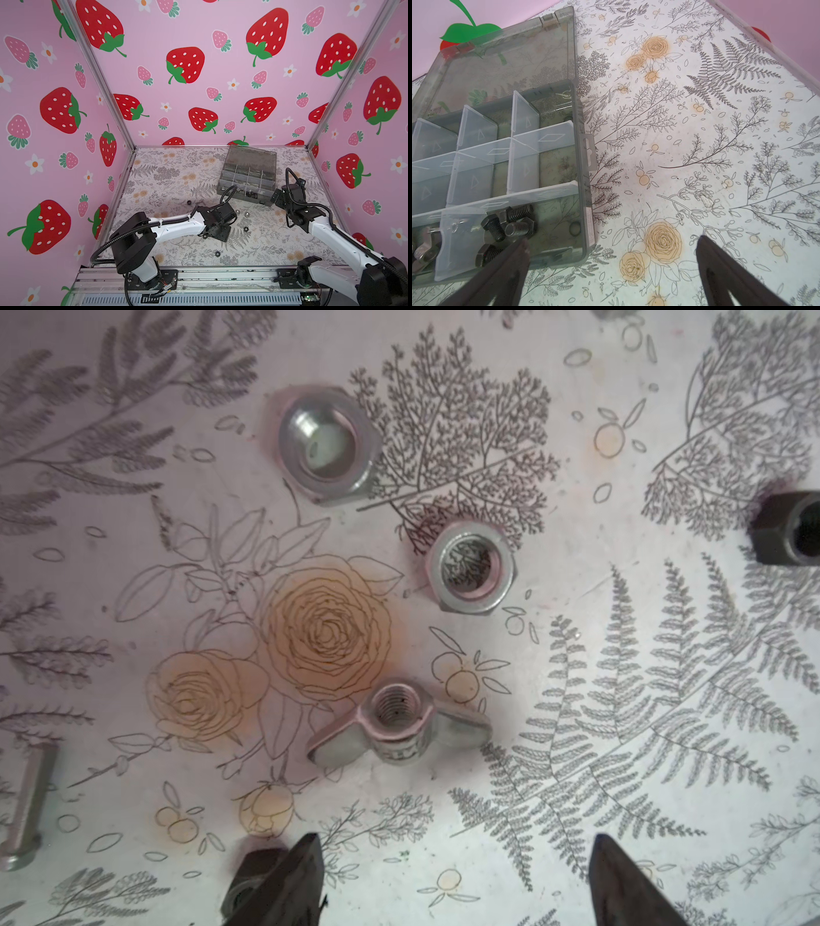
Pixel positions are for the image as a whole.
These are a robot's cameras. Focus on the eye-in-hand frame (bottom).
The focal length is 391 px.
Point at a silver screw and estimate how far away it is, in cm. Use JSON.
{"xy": [27, 807], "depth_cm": 11.2}
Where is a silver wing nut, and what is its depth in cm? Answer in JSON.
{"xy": [395, 724], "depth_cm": 11.2}
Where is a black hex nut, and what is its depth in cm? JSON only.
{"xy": [800, 524], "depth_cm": 11.9}
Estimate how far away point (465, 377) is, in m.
0.107
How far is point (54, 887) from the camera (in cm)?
12.1
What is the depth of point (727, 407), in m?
0.116
